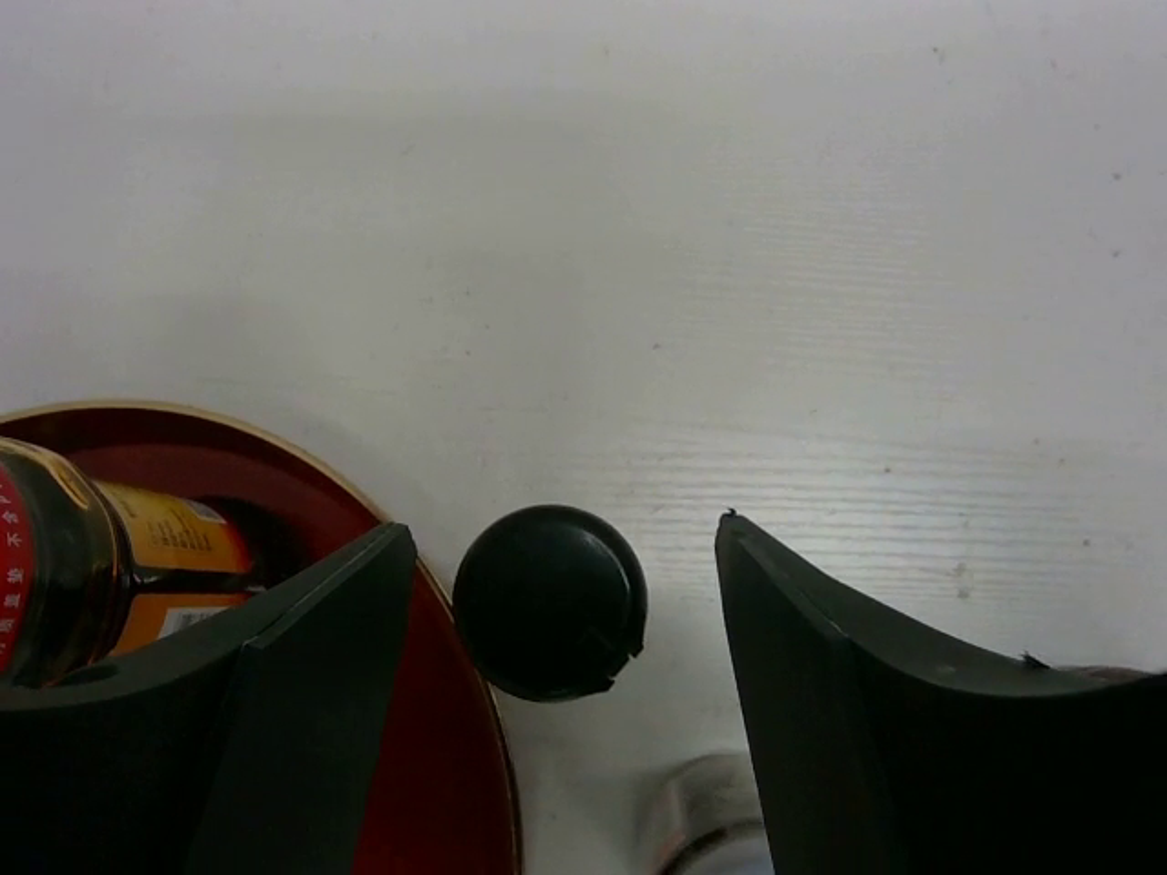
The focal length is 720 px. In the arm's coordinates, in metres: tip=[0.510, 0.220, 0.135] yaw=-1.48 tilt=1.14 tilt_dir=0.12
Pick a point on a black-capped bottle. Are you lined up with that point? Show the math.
Black-capped bottle: pixel (549, 604)
Going straight down, the gripper lands at: (563, 538)
Gap right in the picture ≈ -0.002 m
Gap up in the picture ≈ -0.013 m
Picture right, in the arm's axes = (cos(yaw), sin(yaw)) = (cos(-1.48), sin(-1.48)) = (0.091, -0.996)
Picture up, in the arm's axes = (-sin(yaw), cos(yaw)) = (0.996, 0.091)
Move = gap right × picture right + gap up × picture up = -0.002 × (0.091, -0.996) + (-0.013) × (0.996, 0.091) = (-0.013, 0.001) m
Goal = tip + move = (0.510, 0.220) + (-0.013, 0.001) = (0.497, 0.221) m
Distance to move = √((-0.013)² + 0.001²) = 0.013 m
Lined up (within 0.02 m)? 0.013 < 0.02, so yes
